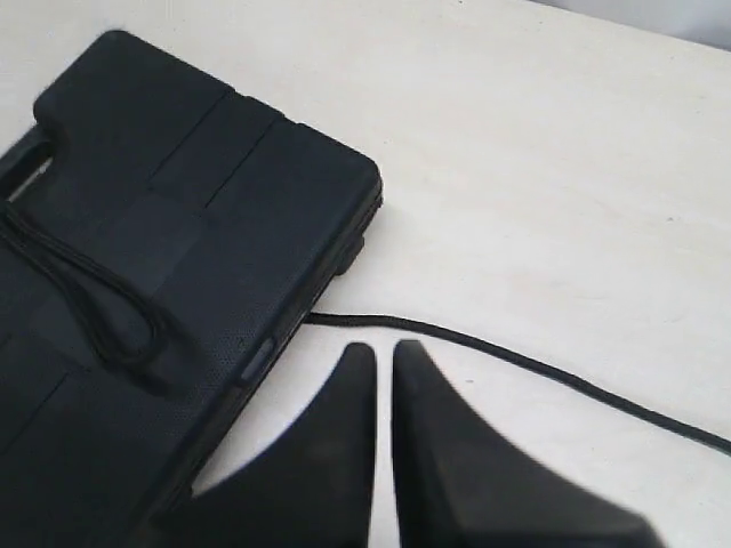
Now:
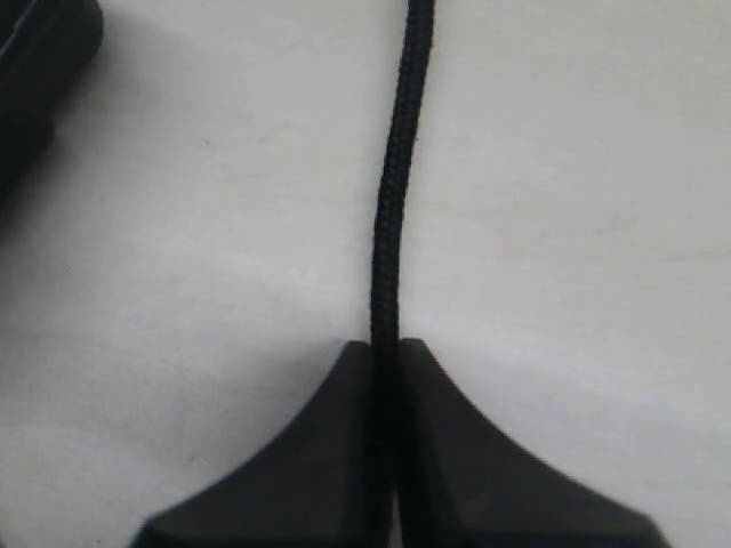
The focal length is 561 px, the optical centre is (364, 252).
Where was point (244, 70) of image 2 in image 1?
[416, 226]
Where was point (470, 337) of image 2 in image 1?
[500, 328]
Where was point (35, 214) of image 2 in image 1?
[343, 275]
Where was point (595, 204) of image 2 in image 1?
[550, 283]
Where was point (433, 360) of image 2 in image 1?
on the gripper
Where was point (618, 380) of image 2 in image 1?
[555, 347]
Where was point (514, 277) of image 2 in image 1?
[517, 308]
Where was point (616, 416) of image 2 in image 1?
[554, 360]
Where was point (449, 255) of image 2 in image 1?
[492, 298]
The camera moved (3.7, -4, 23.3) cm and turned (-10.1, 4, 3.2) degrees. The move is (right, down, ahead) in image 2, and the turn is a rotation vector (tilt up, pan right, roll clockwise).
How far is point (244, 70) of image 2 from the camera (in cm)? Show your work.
Match in image 1: (416, 226)
Lens distortion: small
Without the rotation = (416, 226) rotated by (10.1, -4, -3.2) degrees = (373, 123)
Parallax in x = 373 - 244 = 129 px
Pixels from centre = 373 - 364 = 9 px
Depth = (focal length * move right - pixels from centre * move ahead) / parallax = (561 * 3.7 - 9 * 23.3) / 129 = (2075.7 - 209.7) / 129 = 1866 / 129 = 14.5 cm
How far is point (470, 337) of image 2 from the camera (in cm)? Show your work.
Match in image 1: (500, 328)
Lens distortion: small
Without the rotation = (500, 328) rotated by (10.1, -4, -3.2) degrees = (459, 222)
Parallax in y = 222 - 337 = -115 px
Pixels from centre = 222 - 252 = -30 px
Depth = (focal length * move down - pixels from centre * move ahead) / parallax = (561 * (-4) - (-30) * 23.3) / (-115) = (-2244 - (-699)) / (-115) = -1545 / (-115) = 13.4 cm
